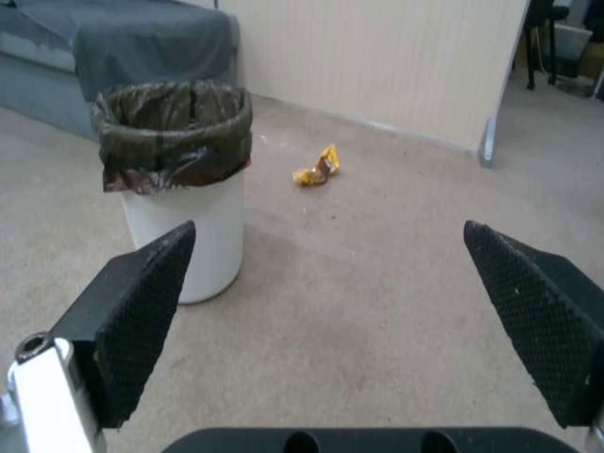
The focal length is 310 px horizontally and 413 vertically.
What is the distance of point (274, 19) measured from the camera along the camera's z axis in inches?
57.56

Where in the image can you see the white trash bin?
(185, 192)

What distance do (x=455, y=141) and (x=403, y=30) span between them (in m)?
0.42

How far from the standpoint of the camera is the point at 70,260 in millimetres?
611

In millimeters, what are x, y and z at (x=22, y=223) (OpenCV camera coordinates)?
(-630, -9, 683)

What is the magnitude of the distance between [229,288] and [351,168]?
2.007 ft

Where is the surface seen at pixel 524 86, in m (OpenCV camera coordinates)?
(1.814, -0.872, 2.479)

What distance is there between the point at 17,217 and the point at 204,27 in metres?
0.90

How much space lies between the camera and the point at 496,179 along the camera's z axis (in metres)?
1.07

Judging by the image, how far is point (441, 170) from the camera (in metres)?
1.09

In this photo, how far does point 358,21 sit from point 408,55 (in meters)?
0.24

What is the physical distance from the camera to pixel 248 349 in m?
0.49

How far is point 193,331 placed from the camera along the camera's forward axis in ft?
1.65

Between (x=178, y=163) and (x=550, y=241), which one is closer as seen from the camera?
(x=178, y=163)

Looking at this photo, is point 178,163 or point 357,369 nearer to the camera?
point 178,163

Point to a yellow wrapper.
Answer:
[318, 168]

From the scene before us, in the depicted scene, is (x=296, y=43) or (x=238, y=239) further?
(x=296, y=43)

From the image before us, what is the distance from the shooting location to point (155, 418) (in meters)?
0.39

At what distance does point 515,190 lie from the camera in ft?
3.37
